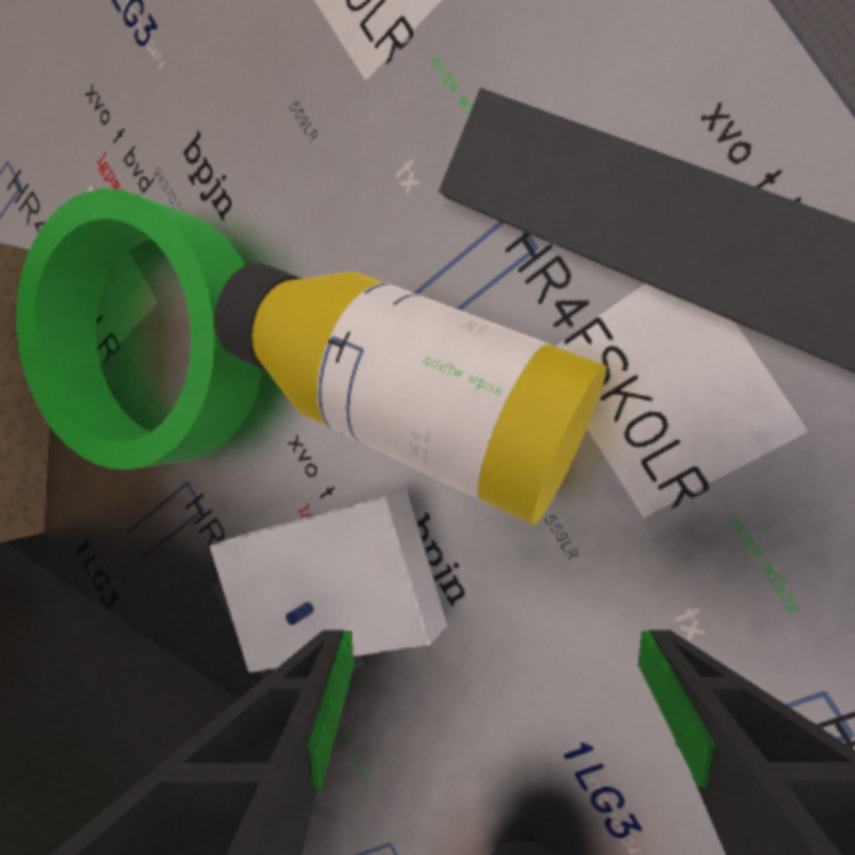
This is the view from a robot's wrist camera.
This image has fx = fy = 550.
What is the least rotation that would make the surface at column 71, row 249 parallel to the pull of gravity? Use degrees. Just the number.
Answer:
0
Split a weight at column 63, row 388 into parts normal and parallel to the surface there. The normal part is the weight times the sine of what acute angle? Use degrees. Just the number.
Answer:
0
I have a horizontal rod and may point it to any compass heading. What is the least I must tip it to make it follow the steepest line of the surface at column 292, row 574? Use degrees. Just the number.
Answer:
0
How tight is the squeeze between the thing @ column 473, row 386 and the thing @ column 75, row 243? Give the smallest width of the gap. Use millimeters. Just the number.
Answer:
10
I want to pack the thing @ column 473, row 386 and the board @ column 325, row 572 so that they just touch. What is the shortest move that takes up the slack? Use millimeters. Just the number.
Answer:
16
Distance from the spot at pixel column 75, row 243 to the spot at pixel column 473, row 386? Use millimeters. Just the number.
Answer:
170
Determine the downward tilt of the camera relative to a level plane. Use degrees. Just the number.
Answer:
66
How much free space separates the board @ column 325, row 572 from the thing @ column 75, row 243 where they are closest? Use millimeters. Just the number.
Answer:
34
